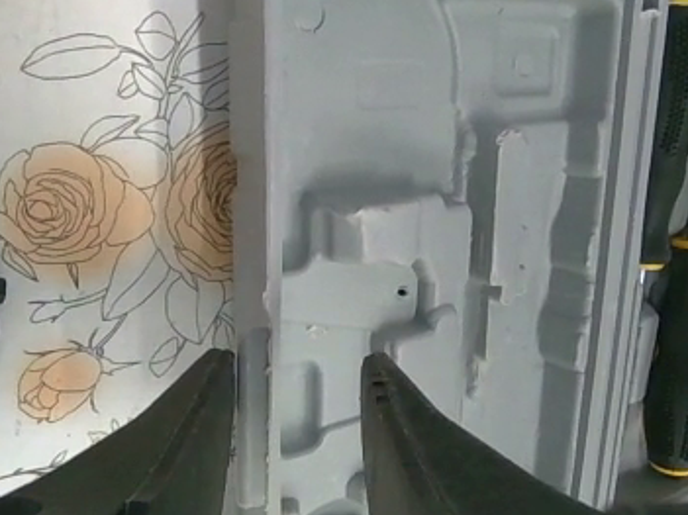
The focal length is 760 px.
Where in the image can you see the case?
[465,185]

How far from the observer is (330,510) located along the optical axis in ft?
0.677

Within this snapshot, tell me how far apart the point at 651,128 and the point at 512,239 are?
0.054 m

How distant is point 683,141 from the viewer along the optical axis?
23.8cm

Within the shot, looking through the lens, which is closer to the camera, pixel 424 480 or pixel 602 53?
pixel 424 480

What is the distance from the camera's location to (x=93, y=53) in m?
0.154

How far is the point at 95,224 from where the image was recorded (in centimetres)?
16.2

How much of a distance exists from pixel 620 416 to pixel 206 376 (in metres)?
0.177

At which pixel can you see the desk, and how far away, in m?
[134,47], 0.159 m

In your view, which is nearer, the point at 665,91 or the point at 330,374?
the point at 330,374

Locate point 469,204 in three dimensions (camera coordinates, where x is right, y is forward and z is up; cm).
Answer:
(3.4, 21.1, 1.4)

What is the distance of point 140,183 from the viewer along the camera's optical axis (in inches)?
6.54

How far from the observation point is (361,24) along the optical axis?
7.13 inches

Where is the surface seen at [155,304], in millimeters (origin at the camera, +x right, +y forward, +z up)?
(-44, 174, -11)

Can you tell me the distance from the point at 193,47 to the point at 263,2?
0.022m

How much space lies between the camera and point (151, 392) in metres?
0.178

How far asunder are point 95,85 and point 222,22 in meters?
0.032

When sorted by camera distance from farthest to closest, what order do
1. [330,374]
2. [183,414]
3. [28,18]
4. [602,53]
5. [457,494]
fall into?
[602,53], [330,374], [28,18], [183,414], [457,494]

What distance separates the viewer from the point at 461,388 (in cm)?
22.4
